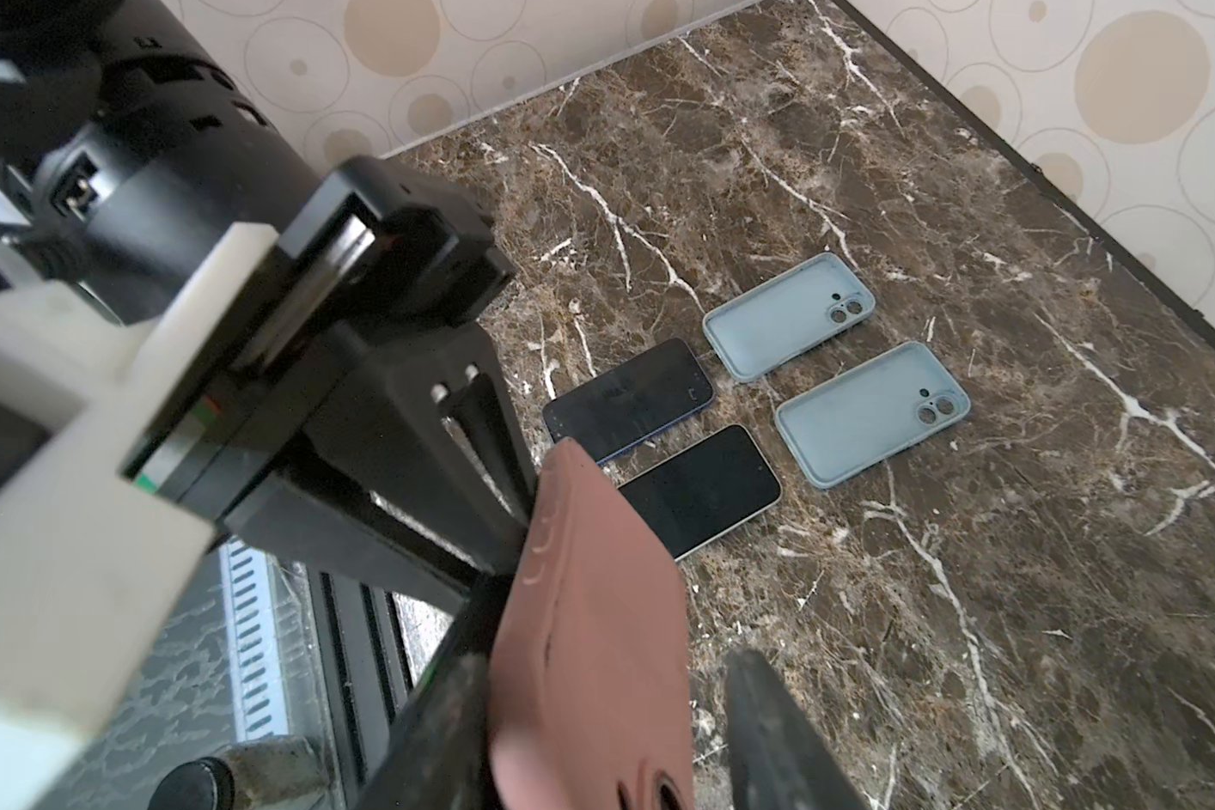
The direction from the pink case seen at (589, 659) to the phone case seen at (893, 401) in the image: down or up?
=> up
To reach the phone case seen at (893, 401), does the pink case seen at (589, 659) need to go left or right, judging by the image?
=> right
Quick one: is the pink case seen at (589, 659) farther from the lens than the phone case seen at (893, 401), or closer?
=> closer
